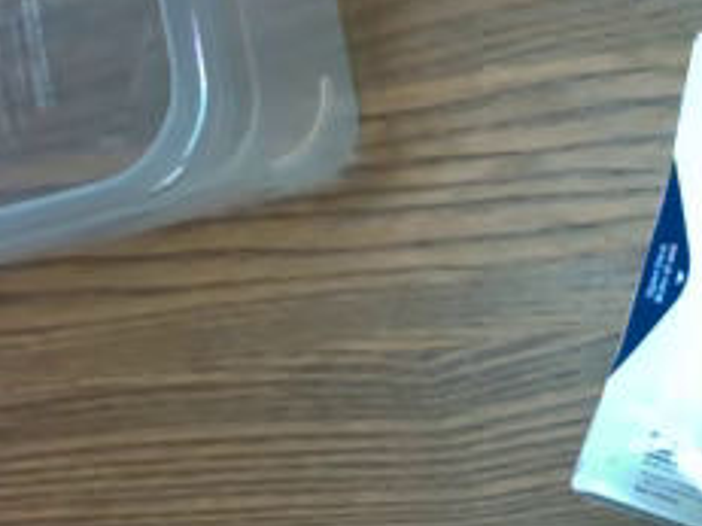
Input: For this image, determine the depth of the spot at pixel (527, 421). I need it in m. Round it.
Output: 0.26 m.
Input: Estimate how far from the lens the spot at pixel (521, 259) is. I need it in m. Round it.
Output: 0.26 m.
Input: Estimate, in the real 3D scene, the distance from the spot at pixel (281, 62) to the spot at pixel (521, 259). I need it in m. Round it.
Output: 0.08 m.
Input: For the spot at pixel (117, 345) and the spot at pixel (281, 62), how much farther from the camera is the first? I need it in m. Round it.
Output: 0.08 m.
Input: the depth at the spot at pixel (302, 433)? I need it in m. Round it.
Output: 0.29 m.
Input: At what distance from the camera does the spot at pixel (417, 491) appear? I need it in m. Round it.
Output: 0.28 m.
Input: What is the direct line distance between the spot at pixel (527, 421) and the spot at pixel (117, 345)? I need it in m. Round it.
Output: 0.13 m.
